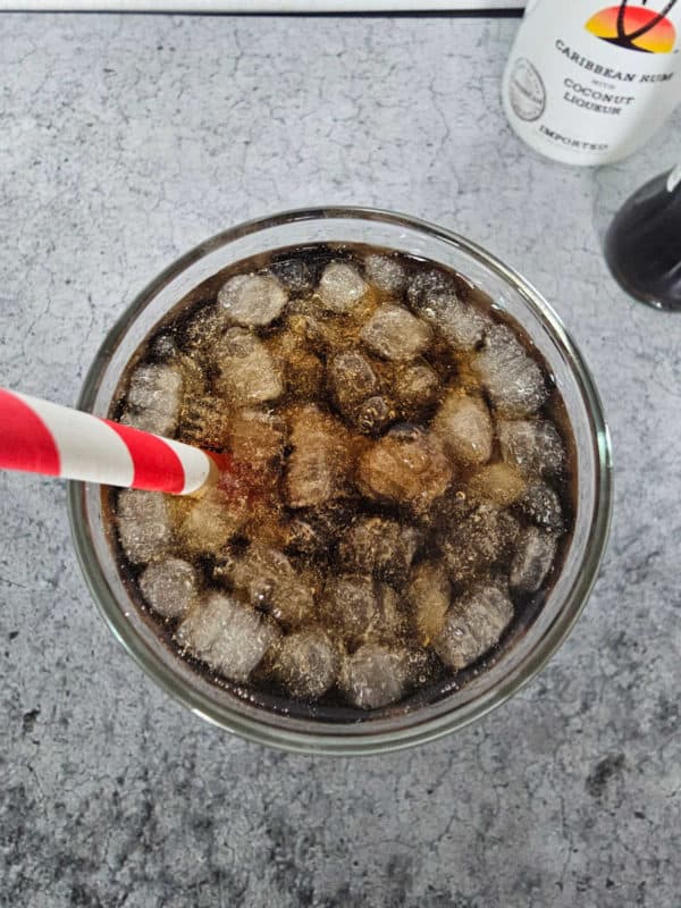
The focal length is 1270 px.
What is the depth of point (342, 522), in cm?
20.3
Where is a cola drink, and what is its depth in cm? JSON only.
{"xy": [345, 479], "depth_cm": 20.5}
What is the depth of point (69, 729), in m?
0.231
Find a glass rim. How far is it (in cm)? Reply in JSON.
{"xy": [358, 732], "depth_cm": 20.4}
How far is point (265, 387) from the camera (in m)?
0.208
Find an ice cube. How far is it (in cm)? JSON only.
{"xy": [314, 459], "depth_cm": 20.3}
